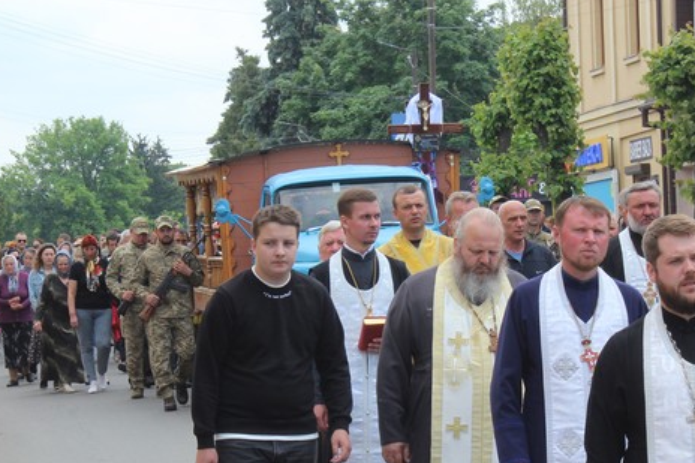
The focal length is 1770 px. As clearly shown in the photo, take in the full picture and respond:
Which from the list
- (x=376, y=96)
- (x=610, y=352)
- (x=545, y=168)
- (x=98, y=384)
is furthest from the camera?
(x=376, y=96)

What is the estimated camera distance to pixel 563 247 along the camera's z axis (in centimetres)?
683

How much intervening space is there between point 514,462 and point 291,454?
1.44 meters

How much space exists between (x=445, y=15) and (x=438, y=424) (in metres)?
62.6

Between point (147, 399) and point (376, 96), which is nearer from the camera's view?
point (147, 399)

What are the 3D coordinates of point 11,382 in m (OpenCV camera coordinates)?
(-4.91, 2.21, 25.86)

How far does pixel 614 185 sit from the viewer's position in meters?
42.9

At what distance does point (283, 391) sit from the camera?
25.4ft

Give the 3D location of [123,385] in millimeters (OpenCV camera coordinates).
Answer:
(-3115, 2146, 24639)

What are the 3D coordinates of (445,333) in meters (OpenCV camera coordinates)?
(0.45, 0.46, 8.07)

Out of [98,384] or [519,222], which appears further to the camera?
[98,384]

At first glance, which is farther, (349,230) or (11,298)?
(11,298)

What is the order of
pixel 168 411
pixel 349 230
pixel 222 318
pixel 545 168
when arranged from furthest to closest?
pixel 545 168, pixel 168 411, pixel 349 230, pixel 222 318

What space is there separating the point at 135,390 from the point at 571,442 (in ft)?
51.8

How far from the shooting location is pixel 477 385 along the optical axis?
7.99 meters

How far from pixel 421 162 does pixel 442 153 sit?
40 cm

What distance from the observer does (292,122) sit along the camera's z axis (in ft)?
241

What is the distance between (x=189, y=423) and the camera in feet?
60.7

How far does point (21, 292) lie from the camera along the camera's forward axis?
26172 millimetres

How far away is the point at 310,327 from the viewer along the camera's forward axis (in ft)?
26.0

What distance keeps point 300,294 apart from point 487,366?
0.91 metres

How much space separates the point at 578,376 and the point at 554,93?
31535 mm

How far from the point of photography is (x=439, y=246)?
10200mm
